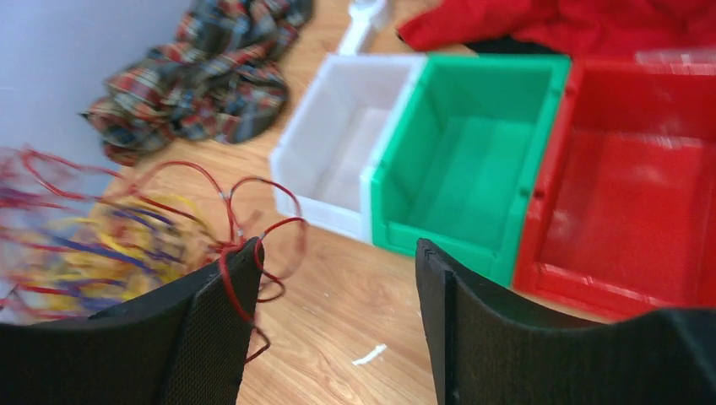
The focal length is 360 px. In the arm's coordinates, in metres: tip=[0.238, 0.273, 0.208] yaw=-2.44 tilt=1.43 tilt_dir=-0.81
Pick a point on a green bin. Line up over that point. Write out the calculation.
Green bin: pixel (458, 166)
Spot straight below the gripper: (437, 335)
Offset right in the picture ≈ 0.041 m
Offset up in the picture ≈ 0.157 m
Picture right, in the arm's axes = (cos(yaw), sin(yaw)) = (cos(-2.44), sin(-2.44)) = (-0.764, -0.645)
Picture up, in the arm's axes = (-sin(yaw), cos(yaw)) = (0.645, -0.764)
Move = offset right * picture right + offset up * picture up = 0.041 * (-0.764, -0.645) + 0.157 * (0.645, -0.764) = (0.070, -0.146) m
Target = tip + move = (0.238, 0.273) + (0.070, -0.146) = (0.308, 0.127) m
Distance to move = sqrt(0.070^2 + (-0.146)^2) = 0.162 m
Lined up before moving (within 0.02 m)? 0.162 >= 0.02, so no
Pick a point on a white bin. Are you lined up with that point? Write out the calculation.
White bin: pixel (327, 155)
Spot straight below the gripper: (437, 335)
Offset right in the picture ≈ -0.102 m
Offset up in the picture ≈ 0.206 m
Picture right, in the arm's axes = (cos(yaw), sin(yaw)) = (cos(-2.44), sin(-2.44)) = (-0.764, -0.645)
Picture up, in the arm's axes = (-sin(yaw), cos(yaw)) = (0.645, -0.764)
Move = offset right * picture right + offset up * picture up = -0.102 * (-0.764, -0.645) + 0.206 * (0.645, -0.764) = (0.211, -0.092) m
Target = tip + move = (0.238, 0.273) + (0.211, -0.092) = (0.449, 0.181) m
Distance to move = sqrt(0.211^2 + (-0.092)^2) = 0.230 m
Lined up (within 0.02 m)? 0.230 >= 0.02, so no
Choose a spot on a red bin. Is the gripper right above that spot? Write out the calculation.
Red bin: pixel (617, 257)
Spot straight below the gripper: (437, 335)
Offset right in the picture ≈ 0.144 m
Offset up in the picture ≈ 0.045 m
Picture right, in the arm's axes = (cos(yaw), sin(yaw)) = (cos(-2.44), sin(-2.44)) = (-0.764, -0.645)
Picture up, in the arm's axes = (-sin(yaw), cos(yaw)) = (0.645, -0.764)
Move = offset right * picture right + offset up * picture up = 0.144 * (-0.764, -0.645) + 0.045 * (0.645, -0.764) = (-0.081, -0.127) m
Target = tip + move = (0.238, 0.273) + (-0.081, -0.127) = (0.157, 0.146) m
Distance to move = sqrt((-0.081)^2 + (-0.127)^2) = 0.151 m
Lined up (within 0.02 m)? 0.151 >= 0.02, so no
